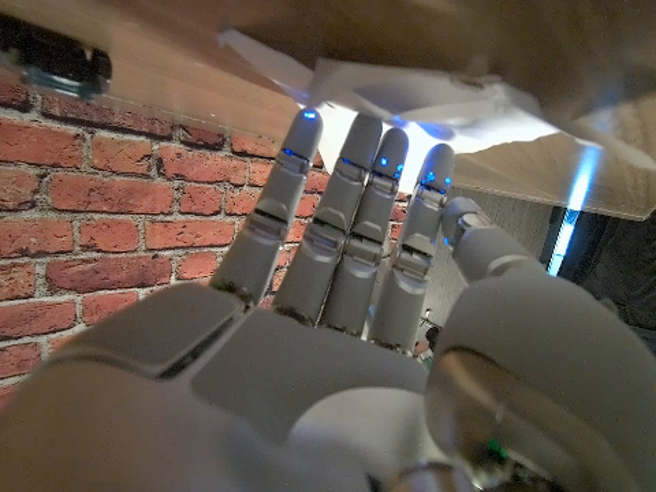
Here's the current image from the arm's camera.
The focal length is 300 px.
**Question:** From where the camera sits, does the point at (48, 257) lie nearer than the point at (383, 205)?
**Answer:** no

**Question:** Measure the point at (335, 253) to the point at (383, 205), straight line.
**Answer:** about 2.9 centimetres

**Question:** Could you estimate how much farther the point at (637, 254) is from the camera than the point at (64, 60)?
**Answer:** about 79.5 centimetres

**Question:** how far between the point at (637, 254) and the point at (93, 69)
**Answer:** about 142.0 centimetres

**Question:** Is it the point at (93, 69) or the point at (347, 248) that's closer to the camera?
**Answer:** the point at (347, 248)

**Question:** Based on this photo, what's the distance between the point at (48, 257) and the point at (347, 248)?
**Answer:** about 67.7 centimetres

